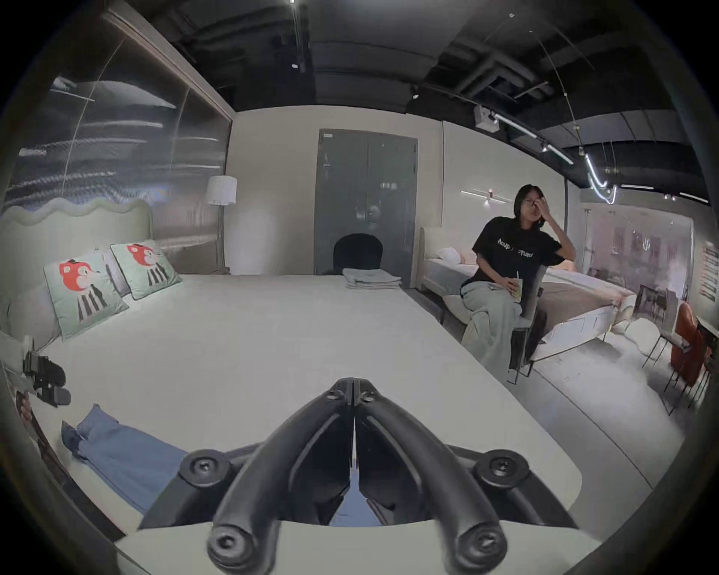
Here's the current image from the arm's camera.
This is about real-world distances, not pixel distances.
The distance of point (427, 303) from point (370, 187) is about 1.75m.
The nearer to the camera, of point (415, 240) and point (232, 446), is point (232, 446).
Relative to the camera, point (427, 303) sits at a depth of 2.57m.
Point (320, 168) lies at roughly 2.59m from the camera.
